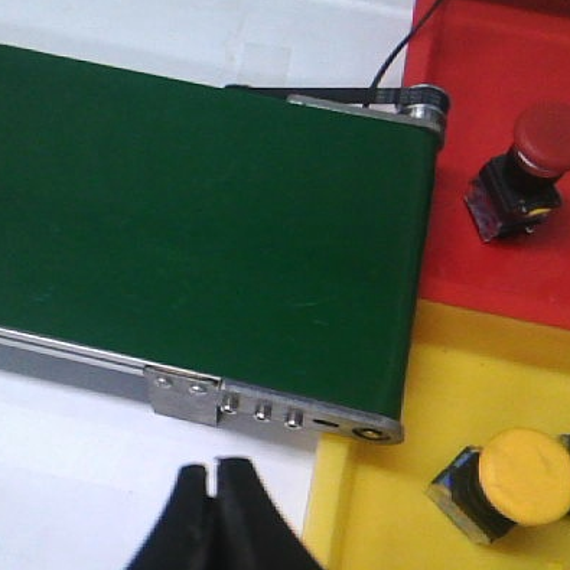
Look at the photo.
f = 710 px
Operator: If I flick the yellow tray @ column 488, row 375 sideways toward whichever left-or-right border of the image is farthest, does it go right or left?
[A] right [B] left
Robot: [B]
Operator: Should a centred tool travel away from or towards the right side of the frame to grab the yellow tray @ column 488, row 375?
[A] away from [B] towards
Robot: [B]
